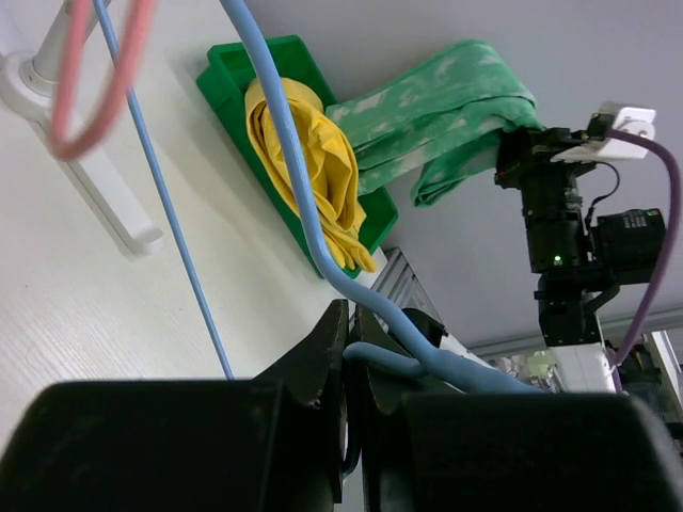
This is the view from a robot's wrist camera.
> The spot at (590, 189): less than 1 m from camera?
yes
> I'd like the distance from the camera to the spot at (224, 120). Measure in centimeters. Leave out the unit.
58.5
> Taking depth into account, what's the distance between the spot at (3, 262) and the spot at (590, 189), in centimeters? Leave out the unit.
78.2
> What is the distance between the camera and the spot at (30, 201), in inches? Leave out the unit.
14.6
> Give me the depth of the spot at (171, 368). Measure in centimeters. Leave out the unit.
42.7
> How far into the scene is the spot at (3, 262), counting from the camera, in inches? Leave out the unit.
13.5
